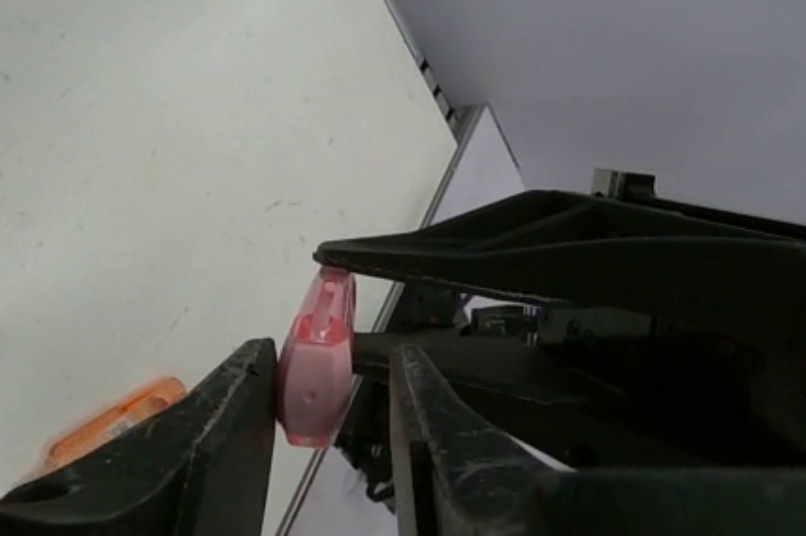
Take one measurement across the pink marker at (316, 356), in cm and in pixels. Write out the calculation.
Actual size ~ 1.3 cm
Edge pixels: (281, 354), (351, 359)
Size in the image = sqrt((351 - 281)**2 + (359 - 354)**2) = 70 px
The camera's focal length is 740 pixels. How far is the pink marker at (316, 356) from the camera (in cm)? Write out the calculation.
Depth = focal length * actual size / size in the image = 740 * 1.3 / 70 = 13.7 cm
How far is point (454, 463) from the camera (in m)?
0.085
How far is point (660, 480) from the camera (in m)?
0.034
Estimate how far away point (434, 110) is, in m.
0.680
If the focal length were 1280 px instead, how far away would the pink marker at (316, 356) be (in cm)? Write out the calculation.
Depth = focal length * actual size / size in the image = 1280 * 1.3 / 70 = 23.8 cm
